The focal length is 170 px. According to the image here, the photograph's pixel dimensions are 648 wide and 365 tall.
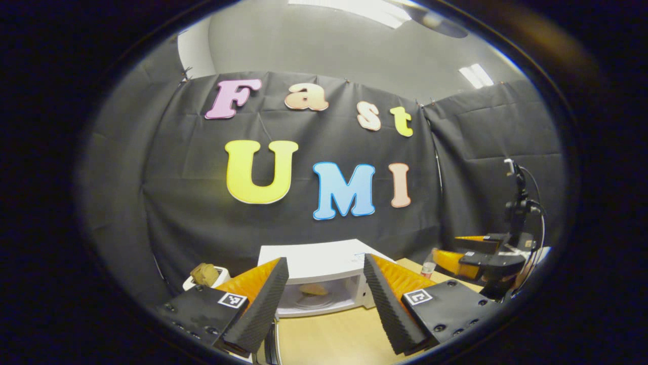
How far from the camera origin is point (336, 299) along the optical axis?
19.00 inches

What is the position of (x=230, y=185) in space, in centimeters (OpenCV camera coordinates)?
(-41.6, 0.4, 62.8)

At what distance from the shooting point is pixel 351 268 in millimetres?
407

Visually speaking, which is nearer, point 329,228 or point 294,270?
point 294,270

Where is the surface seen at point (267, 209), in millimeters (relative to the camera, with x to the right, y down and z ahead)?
(-254, 123, 677)

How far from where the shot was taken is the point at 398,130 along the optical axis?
1.031 m

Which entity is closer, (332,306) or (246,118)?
(332,306)

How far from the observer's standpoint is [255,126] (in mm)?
723

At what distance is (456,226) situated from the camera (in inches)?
31.31

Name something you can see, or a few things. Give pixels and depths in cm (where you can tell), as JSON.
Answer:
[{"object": "food", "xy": [314, 289], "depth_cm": 52.0}, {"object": "microwave", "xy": [324, 263], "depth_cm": 44.0}, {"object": "tabletop", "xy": [334, 337]}]

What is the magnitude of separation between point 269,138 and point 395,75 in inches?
38.76

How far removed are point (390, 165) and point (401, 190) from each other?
0.197 metres

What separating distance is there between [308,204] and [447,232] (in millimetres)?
1021

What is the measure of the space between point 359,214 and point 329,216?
0.171 metres

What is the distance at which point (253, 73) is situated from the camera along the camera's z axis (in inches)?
29.87

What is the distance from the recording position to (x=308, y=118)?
82.2 cm

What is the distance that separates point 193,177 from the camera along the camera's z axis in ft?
1.837

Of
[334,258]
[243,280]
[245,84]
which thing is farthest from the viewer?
[245,84]
